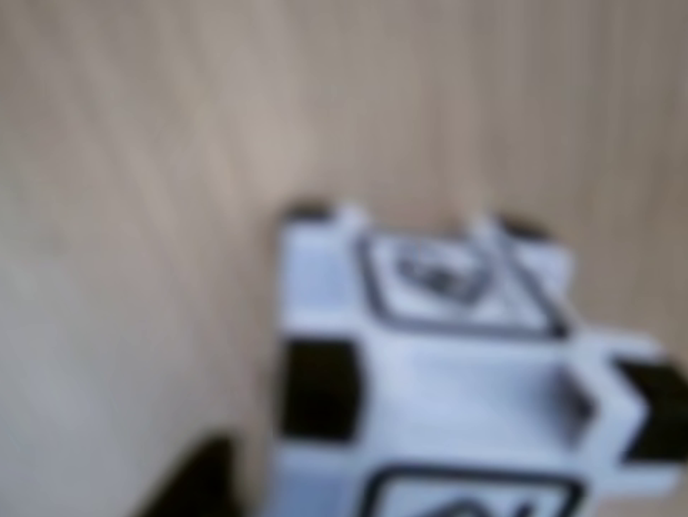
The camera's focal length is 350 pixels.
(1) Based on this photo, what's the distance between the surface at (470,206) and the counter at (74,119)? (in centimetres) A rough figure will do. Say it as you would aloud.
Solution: Ten centimetres
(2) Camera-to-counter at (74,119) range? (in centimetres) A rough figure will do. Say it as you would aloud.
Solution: Seven centimetres
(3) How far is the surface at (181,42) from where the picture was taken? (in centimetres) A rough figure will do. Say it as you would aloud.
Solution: Seven centimetres
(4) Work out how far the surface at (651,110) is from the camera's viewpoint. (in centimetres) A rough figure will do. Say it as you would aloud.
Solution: Nine centimetres
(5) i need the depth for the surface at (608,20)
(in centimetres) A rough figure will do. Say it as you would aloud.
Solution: Eight centimetres
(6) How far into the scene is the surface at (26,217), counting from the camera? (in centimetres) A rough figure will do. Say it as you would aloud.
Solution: Eight centimetres
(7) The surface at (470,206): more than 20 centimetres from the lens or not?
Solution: No
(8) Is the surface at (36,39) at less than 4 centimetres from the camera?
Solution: No
